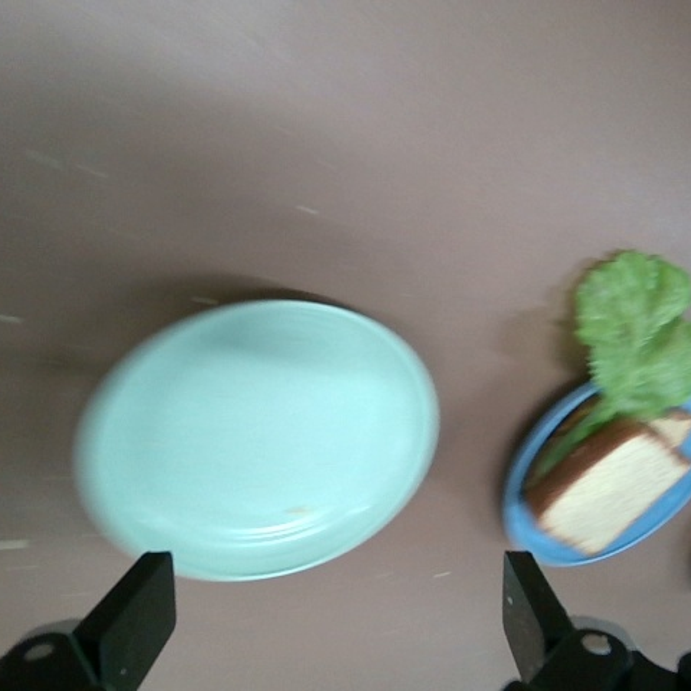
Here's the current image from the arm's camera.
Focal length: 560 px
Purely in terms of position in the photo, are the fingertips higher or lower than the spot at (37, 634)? higher
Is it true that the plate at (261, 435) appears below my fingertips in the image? no
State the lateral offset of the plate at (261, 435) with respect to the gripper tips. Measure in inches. 2.4 in to the left
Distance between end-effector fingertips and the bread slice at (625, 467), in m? around 0.310 m
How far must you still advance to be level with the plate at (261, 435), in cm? around 17.8 cm
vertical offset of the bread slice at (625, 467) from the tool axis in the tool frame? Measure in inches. 1.7 in down
